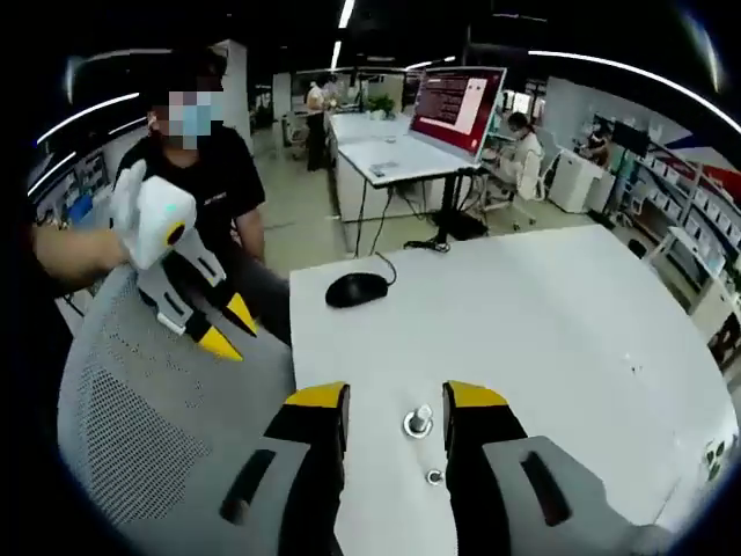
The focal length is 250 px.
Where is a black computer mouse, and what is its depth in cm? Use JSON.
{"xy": [356, 289], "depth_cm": 41.9}
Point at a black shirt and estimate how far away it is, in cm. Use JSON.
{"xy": [225, 184], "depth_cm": 59.7}
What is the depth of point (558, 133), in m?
2.81
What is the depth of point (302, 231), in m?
2.10
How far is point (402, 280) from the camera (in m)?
0.47
